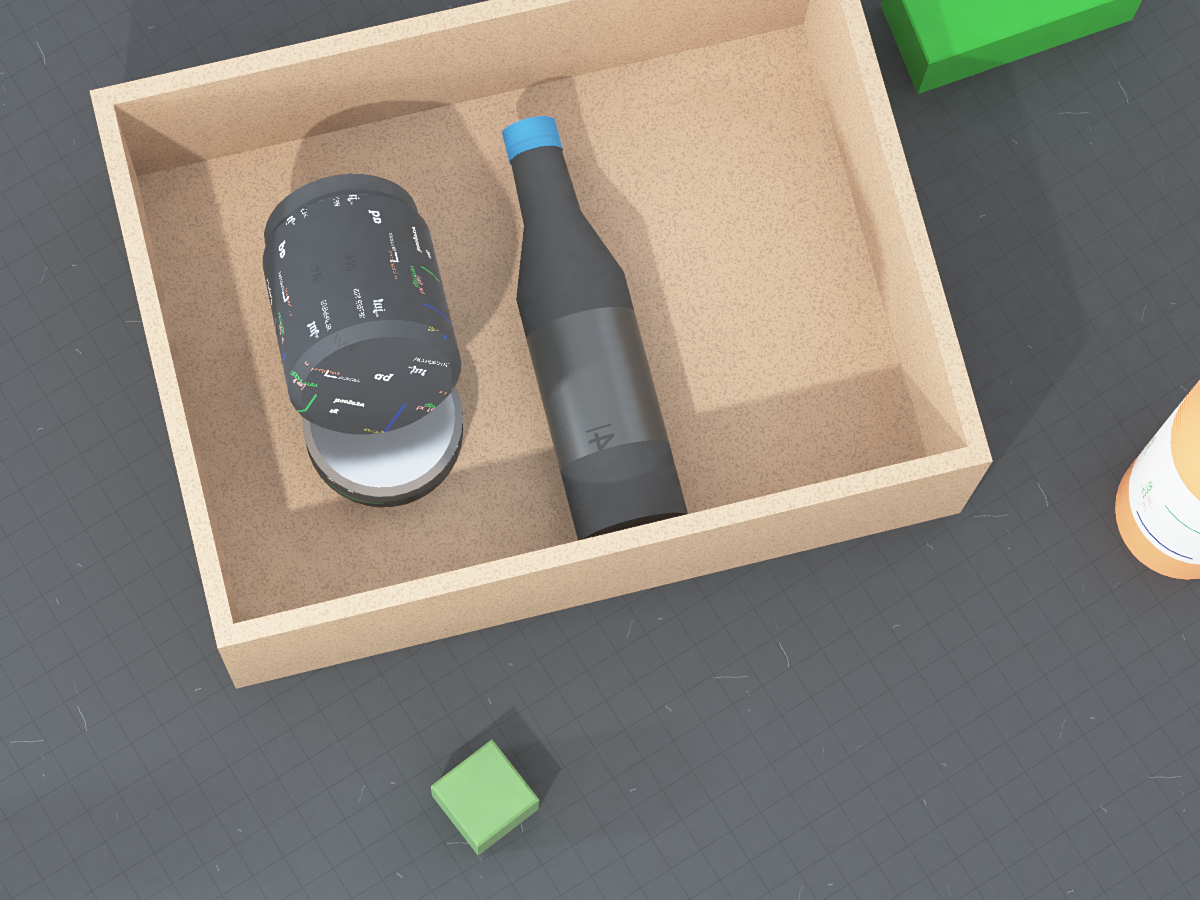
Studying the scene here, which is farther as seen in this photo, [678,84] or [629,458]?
[678,84]

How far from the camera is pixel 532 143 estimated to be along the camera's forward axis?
1.784m

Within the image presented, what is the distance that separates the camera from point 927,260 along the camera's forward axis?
170.0 cm

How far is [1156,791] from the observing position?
1.760 metres

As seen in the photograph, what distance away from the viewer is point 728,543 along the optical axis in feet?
5.613

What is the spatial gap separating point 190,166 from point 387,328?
0.221 metres

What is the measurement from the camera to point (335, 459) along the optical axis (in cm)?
175.0

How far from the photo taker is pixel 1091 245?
72.07 inches

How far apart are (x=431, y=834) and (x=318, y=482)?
19.9cm

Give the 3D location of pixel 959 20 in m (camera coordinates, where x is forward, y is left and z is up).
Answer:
(1.806, -0.196, 0.234)

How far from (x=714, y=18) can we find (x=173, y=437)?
0.386m

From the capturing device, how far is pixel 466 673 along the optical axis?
69.42 inches

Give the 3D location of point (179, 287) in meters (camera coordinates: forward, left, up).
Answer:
(1.805, 0.229, 0.088)

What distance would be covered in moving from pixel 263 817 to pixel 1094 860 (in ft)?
1.438

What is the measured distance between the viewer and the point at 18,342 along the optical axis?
70.80 inches
